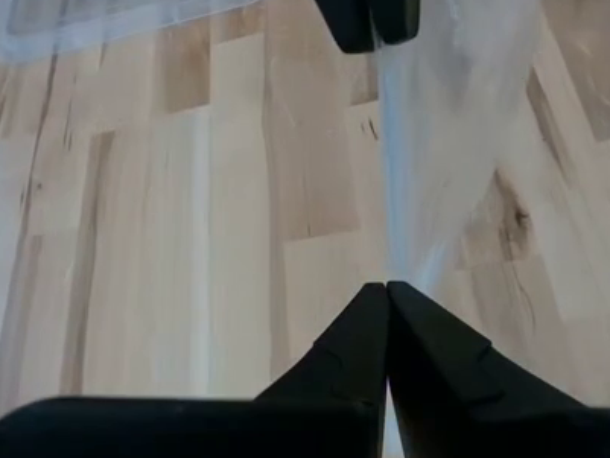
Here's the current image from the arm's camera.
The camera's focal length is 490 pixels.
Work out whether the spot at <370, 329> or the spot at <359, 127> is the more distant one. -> spot at <359, 127>
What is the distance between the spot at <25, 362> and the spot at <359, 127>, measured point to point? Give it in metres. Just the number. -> 0.237
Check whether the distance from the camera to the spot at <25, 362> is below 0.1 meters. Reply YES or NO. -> NO.
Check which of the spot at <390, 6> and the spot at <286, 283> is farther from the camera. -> spot at <286, 283>
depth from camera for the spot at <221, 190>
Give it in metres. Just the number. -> 0.300
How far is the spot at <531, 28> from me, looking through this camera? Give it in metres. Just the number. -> 0.289
